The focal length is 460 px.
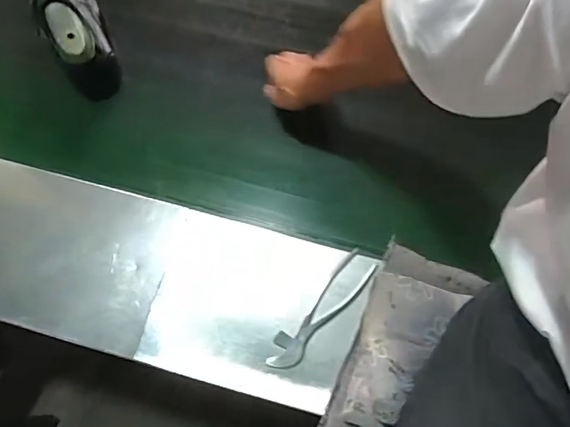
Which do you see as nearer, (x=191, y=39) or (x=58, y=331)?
(x=58, y=331)

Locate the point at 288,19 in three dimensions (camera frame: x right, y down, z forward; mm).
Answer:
(7, -349, 821)

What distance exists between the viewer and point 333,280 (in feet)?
2.073

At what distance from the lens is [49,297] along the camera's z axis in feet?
2.162

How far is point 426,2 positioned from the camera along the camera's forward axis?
32.9 cm

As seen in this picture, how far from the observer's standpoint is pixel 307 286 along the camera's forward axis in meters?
0.647

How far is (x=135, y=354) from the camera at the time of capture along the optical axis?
0.613 metres

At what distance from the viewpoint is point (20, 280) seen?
2.197 ft

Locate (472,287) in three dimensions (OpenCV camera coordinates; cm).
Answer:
(25.1, 9.9, 59.4)

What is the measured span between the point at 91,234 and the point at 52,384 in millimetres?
798

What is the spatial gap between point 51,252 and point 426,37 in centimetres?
59.3

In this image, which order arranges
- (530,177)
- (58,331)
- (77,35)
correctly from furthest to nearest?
(77,35) → (58,331) → (530,177)

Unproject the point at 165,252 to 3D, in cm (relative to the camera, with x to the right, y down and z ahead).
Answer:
(-17.2, 5.6, 67.2)

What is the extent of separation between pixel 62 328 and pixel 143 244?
0.500 ft

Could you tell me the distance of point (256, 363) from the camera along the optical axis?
60.1cm

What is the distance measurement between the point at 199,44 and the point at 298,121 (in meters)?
0.222

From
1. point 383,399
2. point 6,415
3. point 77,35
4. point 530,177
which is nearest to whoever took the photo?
point 530,177

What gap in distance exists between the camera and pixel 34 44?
891mm

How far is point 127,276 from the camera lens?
2.177 feet

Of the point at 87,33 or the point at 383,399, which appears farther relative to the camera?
the point at 87,33

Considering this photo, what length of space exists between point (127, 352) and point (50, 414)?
851 mm

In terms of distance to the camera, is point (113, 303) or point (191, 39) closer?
point (113, 303)

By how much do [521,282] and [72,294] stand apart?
1.886ft
